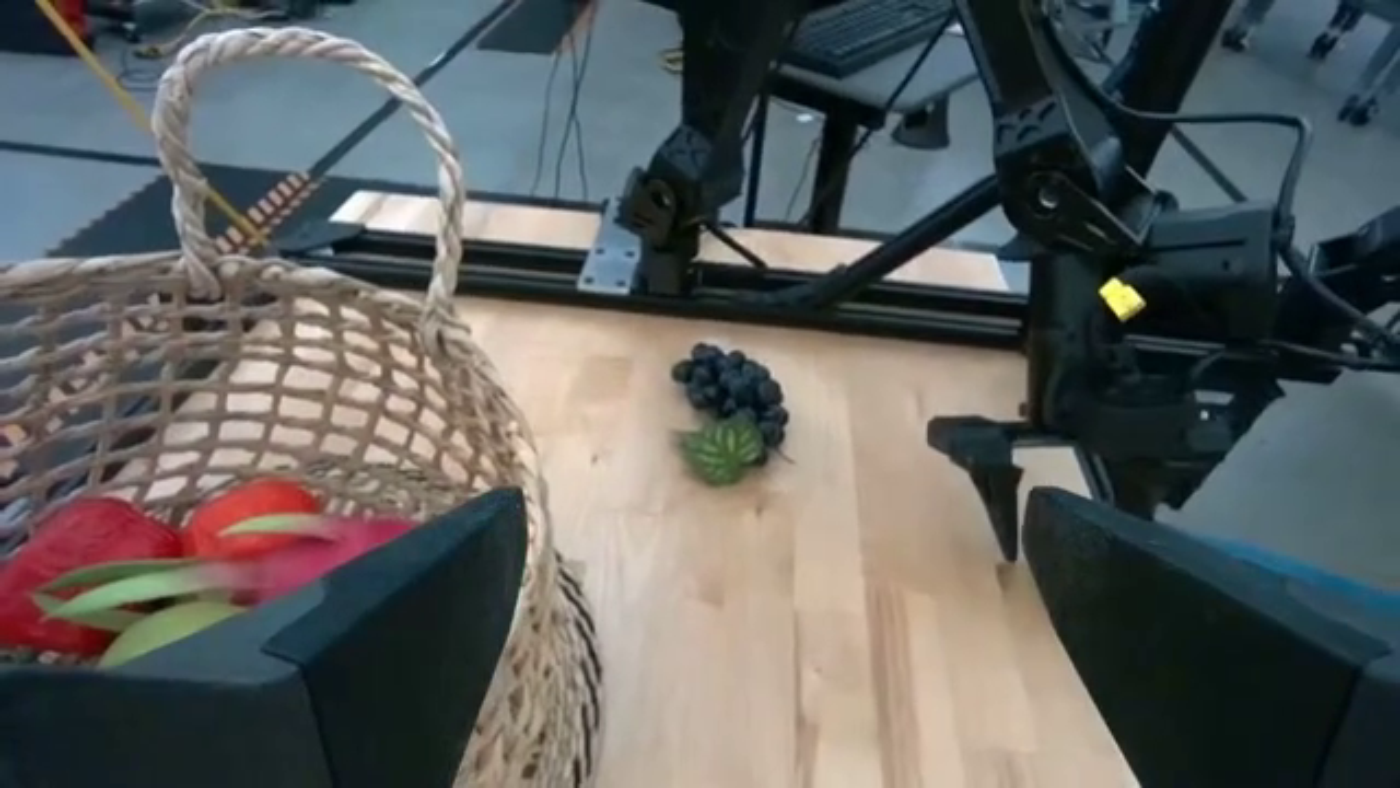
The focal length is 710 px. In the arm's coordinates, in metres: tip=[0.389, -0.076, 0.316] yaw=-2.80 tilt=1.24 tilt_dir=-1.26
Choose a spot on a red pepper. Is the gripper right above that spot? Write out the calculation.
Red pepper: at (95, 532)
Spot straight below the gripper: below the image
Gap right in the image ≈ -0.308 m
Gap up in the image ≈ 0.165 m
Image right, in the arm's axes = (cos(yaw), sin(yaw)) = (cos(-2.80), sin(-2.80)) = (-0.942, -0.335)
Image up, in the arm's axes = (-sin(yaw), cos(yaw)) = (0.335, -0.942)
Move = gap right × image right + gap up × image up = -0.308 × (-0.942, -0.335) + 0.165 × (0.335, -0.942) = (0.345, -0.052) m
Target = tip + move = (0.389, -0.076) + (0.345, -0.052) = (0.734, -0.128) m
Distance to move = √(0.345² + (-0.052)²) = 0.349 m
Lined up (within 0.02 m)? 0.349 ≥ 0.02, so no
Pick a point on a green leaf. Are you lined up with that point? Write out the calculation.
Green leaf: at (722, 447)
Spot straight below the gripper: below the image
Gap right in the image ≈ 0.027 m
Gap up in the image ≈ 0.305 m
Image right, in the arm's axes = (cos(yaw), sin(yaw)) = (cos(-2.80), sin(-2.80)) = (-0.942, -0.335)
Image up, in the arm's axes = (-sin(yaw), cos(yaw)) = (0.335, -0.942)
Move = gap right × image right + gap up × image up = 0.027 × (-0.942, -0.335) + 0.305 × (0.335, -0.942) = (0.077, -0.296) m
Target = tip + move = (0.389, -0.076) + (0.077, -0.296) = (0.466, -0.372) m
Distance to move = √(0.077² + (-0.296)²) = 0.306 m
Lined up (within 0.02 m)? 0.306 ≥ 0.02, so no
